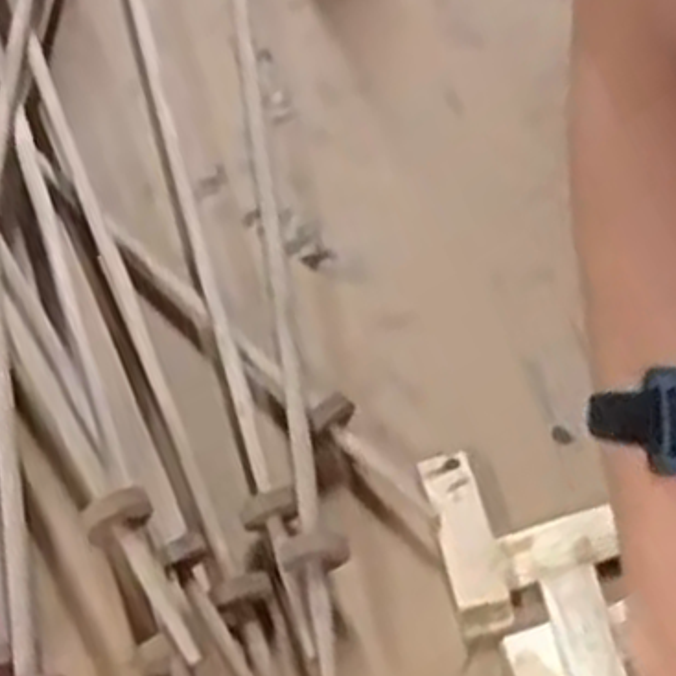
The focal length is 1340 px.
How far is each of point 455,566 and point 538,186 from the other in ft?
0.759

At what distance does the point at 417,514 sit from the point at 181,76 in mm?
308

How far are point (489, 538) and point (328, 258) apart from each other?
0.187 meters

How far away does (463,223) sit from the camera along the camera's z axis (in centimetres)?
77.2

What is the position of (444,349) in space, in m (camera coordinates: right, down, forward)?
(0.059, 0.006, 0.741)

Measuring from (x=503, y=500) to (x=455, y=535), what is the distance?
33mm

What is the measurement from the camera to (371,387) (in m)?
0.729

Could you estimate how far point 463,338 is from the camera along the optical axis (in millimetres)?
743

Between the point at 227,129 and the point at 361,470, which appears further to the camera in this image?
the point at 227,129

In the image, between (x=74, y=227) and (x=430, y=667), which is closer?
(x=430, y=667)

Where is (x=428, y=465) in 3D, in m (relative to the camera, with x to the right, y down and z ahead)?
(0.047, 0.066, 0.704)

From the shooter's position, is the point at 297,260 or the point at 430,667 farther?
the point at 297,260

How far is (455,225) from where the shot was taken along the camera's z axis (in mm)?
772

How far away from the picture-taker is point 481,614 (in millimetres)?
676

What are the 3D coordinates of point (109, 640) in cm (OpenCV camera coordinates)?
(-11.3, 14.9, 67.5)

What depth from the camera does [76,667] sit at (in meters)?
0.671

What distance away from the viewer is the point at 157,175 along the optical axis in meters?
0.788

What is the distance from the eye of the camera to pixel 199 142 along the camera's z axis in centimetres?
79.2

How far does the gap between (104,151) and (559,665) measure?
1.255 feet

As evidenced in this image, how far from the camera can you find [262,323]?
2.448 ft

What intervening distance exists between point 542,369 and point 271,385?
14.8 cm
